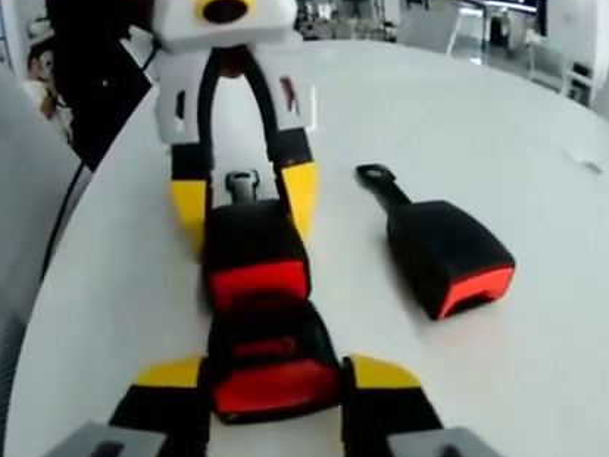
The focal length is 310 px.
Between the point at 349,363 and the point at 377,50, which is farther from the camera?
the point at 377,50

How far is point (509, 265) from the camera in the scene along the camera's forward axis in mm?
130

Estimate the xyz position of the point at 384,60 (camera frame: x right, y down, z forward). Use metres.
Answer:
(0.253, -0.497, 0.817)

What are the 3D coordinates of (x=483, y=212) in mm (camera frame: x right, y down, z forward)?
(141, -12, 215)

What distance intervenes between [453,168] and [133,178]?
31.9 centimetres

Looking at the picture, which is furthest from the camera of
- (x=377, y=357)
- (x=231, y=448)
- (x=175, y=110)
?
(x=175, y=110)

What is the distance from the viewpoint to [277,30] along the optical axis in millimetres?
138

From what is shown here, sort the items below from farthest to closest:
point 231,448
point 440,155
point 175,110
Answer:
point 440,155 → point 175,110 → point 231,448

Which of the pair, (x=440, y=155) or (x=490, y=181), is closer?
(x=490, y=181)

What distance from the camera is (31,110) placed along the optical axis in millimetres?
231

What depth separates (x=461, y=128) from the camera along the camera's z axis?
36.1 cm

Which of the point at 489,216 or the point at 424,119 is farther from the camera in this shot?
the point at 424,119

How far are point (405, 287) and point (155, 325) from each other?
136 millimetres

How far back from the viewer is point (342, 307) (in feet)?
0.507

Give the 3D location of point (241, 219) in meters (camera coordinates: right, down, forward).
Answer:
(-0.034, -0.005, 0.167)

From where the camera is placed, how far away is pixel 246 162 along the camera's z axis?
0.290m

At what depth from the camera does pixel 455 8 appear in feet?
14.279

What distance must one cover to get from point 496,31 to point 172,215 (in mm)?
6475

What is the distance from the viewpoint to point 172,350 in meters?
0.133

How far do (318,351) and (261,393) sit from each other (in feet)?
0.084

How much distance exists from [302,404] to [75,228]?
0.775ft

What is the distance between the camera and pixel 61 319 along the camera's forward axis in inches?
5.56

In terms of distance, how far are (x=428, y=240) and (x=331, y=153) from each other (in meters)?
0.173
